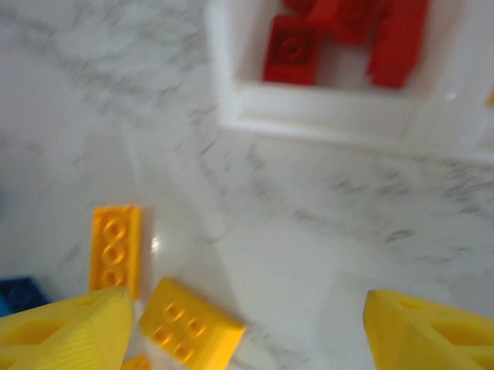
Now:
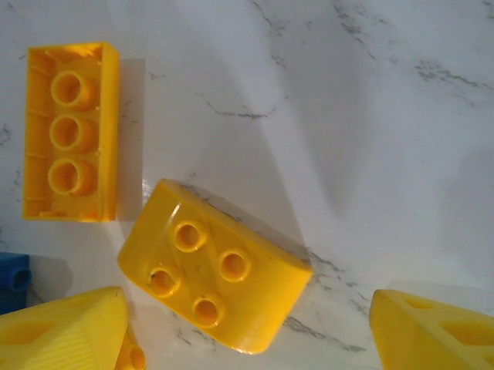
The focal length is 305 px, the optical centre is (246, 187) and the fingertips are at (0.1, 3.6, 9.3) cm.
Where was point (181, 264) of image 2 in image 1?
[170, 326]
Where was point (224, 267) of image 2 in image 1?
[191, 328]
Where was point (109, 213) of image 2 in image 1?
[134, 296]
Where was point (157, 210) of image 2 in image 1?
[159, 295]
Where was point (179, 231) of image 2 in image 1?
[169, 308]
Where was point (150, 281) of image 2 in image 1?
[154, 336]
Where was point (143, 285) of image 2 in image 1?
[152, 339]
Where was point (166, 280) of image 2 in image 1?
[162, 336]
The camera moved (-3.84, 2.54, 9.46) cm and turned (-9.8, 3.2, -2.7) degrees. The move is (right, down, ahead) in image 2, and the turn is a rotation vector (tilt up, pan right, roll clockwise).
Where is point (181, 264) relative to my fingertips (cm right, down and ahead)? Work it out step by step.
Match in image 1: (170, 326)
Lens distortion: small
With the camera's turn undone = (170, 326) rotated by (9.8, -3.2, 2.7) degrees = (152, 265)
Shift in x = 152 - 181 = -29 px
Pixels from centre = 152 - 246 = -94 px
Depth = (focal length * move right - pixels from centre * move ahead) / shift = (305 * (-3.84) - (-94) * 9.46) / (-29) = (-1171.2 - (-889.24)) / (-29) = -281.96 / (-29) = 9.7 cm
Right of the camera = (x - centre x) * depth / focal length = (181 - 246) * 9.7 / 305 = -2.1 cm
Down from the camera = (y - centre y) * depth / focal length = (264 - 187) * 9.7 / 305 = 2.4 cm
Offset = (right, down, depth) - fingertips = (-2.1, 2.4, 9.7) - (0.1, 3.6, 9.3) = (-2.2, -1.2, 0.4) cm
Between the fingers? maybe
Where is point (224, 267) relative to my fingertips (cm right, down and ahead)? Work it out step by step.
Match in image 1: (191, 328)
Lens distortion: small
With the camera's turn undone = (191, 328) rotated by (9.8, -3.2, 2.7) degrees = (172, 267)
Shift in x = 172 - 224 = -52 px
Pixels from centre = 172 - 246 = -74 px
Depth = (focal length * move right - pixels from centre * move ahead) / shift = (305 * (-3.84) - (-74) * 9.46) / (-52) = (-1171.2 - (-700.04)) / (-52) = -471.16 / (-52) = 9.1 cm
Right of the camera = (x - centre x) * depth / focal length = (224 - 246) * 9.1 / 305 = -0.7 cm
Down from the camera = (y - centre y) * depth / focal length = (267 - 187) * 9.1 / 305 = 2.4 cm
Offset = (right, down, depth) - fingertips = (-0.7, 2.4, 9.1) - (0.1, 3.6, 9.3) = (-0.8, -1.2, -0.2) cm
Between the fingers? maybe
